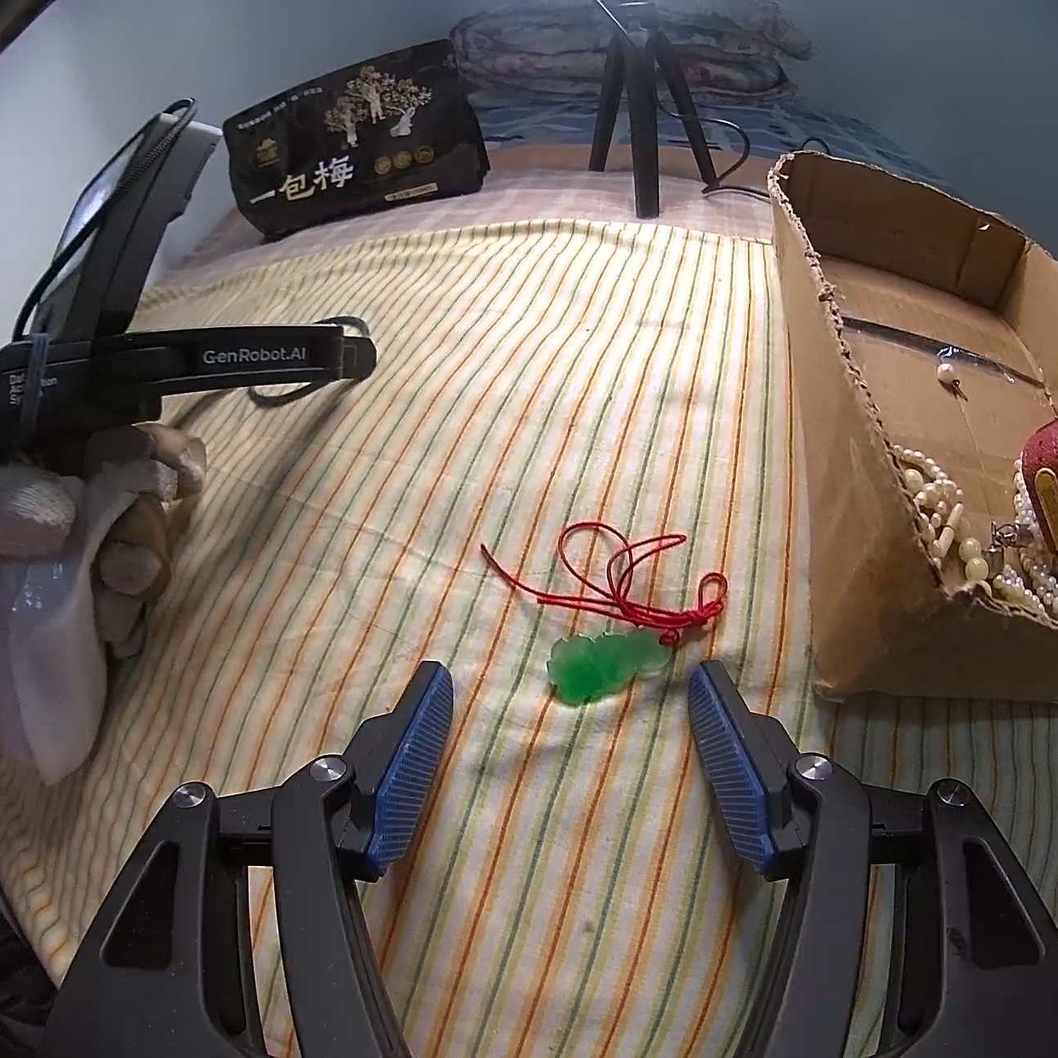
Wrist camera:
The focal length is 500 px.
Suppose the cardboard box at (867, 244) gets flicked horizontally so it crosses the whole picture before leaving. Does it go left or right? left
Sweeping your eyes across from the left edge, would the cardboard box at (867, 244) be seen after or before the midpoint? after
